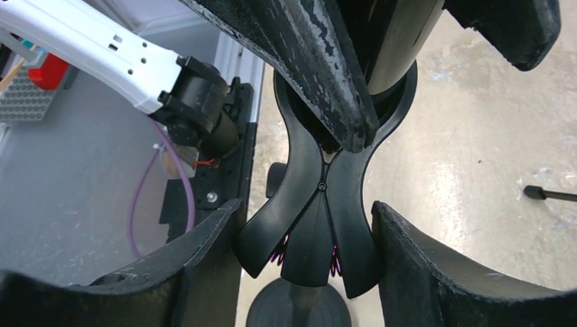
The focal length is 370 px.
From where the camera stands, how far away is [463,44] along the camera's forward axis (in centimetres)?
49.2

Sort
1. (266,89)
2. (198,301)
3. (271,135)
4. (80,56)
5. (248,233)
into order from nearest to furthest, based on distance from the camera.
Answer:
(198,301)
(248,233)
(80,56)
(271,135)
(266,89)

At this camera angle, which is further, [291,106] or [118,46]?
[118,46]

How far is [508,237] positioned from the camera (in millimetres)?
376

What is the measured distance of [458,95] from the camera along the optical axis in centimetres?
46.4

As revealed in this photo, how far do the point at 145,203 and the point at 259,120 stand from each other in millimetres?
202

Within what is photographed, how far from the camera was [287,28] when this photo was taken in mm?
70

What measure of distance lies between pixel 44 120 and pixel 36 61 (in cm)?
10.5

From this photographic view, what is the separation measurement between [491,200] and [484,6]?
14.78 inches

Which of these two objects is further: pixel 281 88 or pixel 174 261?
pixel 281 88

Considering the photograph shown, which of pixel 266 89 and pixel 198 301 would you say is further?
pixel 266 89

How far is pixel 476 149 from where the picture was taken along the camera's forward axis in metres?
0.427

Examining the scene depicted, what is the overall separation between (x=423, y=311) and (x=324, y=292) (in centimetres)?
33.9

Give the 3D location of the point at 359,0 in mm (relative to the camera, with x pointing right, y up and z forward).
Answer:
(14, 33, 75)

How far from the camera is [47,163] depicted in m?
0.656

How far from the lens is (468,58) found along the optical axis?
1.578 feet

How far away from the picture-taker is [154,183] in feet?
1.833

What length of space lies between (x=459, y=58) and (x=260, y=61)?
11.82 inches

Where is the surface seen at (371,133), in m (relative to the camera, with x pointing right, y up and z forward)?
(0.016, 0.006, 0.069)

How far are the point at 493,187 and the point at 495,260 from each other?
8.1 centimetres

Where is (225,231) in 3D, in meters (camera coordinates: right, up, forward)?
(-0.019, -0.021, 0.114)

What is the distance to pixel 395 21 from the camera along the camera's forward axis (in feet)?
0.254

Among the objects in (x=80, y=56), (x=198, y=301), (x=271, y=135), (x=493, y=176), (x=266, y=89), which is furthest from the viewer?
(x=266, y=89)
